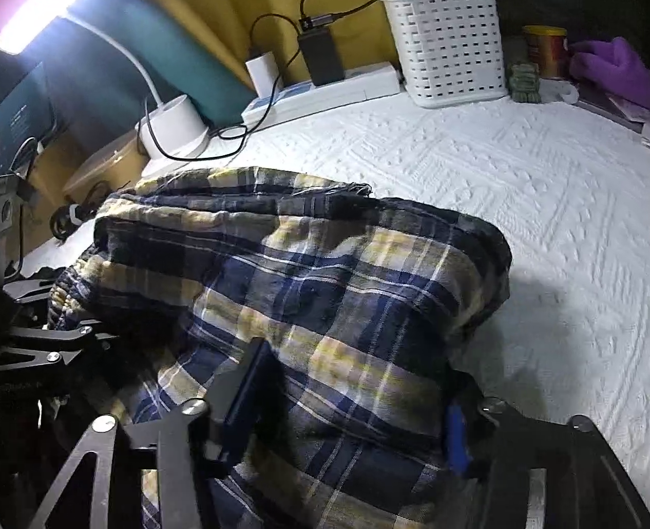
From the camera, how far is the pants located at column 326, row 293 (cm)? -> 10.4
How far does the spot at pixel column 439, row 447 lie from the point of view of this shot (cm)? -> 7.7
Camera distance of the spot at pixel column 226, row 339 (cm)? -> 12.1
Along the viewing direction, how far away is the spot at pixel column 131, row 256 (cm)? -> 13.2
